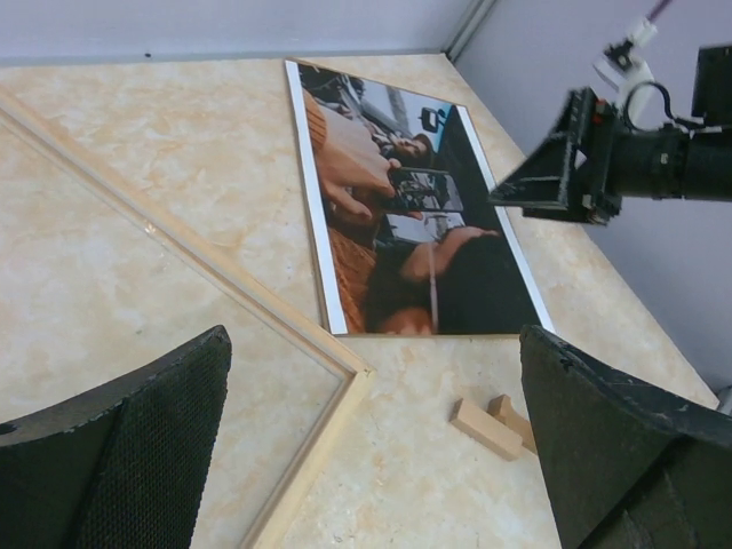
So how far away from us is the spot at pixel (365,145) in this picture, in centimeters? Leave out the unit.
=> 63.8
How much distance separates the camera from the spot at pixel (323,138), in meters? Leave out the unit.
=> 0.609
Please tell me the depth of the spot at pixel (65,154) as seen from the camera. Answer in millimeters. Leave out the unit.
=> 448
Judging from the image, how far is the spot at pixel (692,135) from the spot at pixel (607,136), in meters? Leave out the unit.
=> 0.063
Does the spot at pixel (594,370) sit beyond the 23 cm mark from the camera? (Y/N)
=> N.
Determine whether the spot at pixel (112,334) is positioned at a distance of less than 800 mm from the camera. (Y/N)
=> Y.
